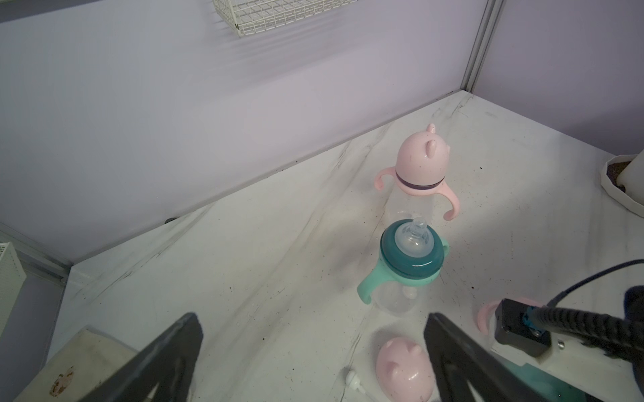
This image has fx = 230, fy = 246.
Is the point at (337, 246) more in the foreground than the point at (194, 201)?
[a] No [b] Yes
b
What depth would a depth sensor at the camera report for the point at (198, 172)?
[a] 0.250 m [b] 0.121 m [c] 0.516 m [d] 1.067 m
c
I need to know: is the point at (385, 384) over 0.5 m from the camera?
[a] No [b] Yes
a
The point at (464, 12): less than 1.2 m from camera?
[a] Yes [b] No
a
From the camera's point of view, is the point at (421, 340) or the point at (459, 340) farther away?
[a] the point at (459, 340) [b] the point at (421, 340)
b
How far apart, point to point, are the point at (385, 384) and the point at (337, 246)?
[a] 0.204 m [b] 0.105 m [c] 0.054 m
a
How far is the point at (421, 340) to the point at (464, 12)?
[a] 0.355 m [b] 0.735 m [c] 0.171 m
b
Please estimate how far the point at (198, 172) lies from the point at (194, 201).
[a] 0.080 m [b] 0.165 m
a
